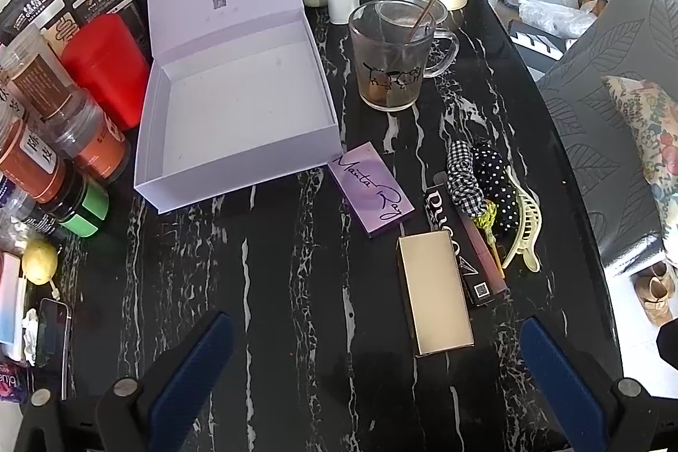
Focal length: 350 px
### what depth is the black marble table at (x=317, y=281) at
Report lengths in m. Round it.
0.31

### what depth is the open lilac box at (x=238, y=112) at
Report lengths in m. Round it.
0.40

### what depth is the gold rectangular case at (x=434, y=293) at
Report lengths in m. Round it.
0.27

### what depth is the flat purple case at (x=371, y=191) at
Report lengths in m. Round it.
0.33

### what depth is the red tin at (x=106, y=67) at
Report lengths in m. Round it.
0.30

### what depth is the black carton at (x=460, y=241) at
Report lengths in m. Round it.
0.30

